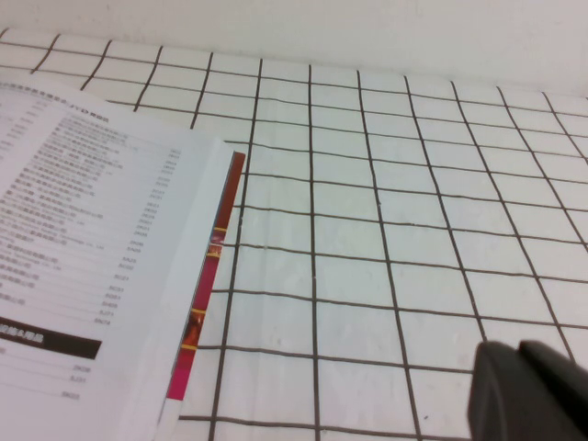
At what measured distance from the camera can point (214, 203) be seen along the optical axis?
14.50 inches

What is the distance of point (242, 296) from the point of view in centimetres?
31.4

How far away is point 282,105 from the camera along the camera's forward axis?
1.601ft

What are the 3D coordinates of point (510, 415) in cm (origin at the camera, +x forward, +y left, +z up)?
(8.8, -3.4, -2.9)

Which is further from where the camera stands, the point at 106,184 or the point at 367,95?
the point at 367,95

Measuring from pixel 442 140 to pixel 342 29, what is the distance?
0.15m

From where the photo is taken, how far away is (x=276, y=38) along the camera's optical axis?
0.54 meters

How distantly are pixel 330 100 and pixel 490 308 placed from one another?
25.3 centimetres

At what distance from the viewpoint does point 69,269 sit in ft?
1.00

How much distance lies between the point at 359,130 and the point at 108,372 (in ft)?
0.98

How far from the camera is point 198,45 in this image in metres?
0.54

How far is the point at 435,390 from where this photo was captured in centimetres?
28.6

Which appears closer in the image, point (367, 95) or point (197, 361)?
point (197, 361)

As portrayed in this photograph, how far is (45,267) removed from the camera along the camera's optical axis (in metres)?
0.30

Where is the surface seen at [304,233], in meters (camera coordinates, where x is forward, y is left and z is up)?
(0.362, -0.008, -0.001)

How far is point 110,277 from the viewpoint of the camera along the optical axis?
1.005 ft

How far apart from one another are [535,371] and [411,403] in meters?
0.19

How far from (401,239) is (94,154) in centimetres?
21.8

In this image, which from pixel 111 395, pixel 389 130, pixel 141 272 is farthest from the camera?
pixel 389 130

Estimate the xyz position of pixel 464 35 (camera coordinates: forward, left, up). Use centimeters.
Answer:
(53.7, -16.4, 18.9)

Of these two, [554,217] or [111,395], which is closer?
[111,395]

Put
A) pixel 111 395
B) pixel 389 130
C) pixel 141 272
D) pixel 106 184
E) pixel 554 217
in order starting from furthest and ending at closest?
pixel 389 130 → pixel 554 217 → pixel 106 184 → pixel 141 272 → pixel 111 395

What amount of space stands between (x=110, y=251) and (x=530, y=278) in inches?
10.31
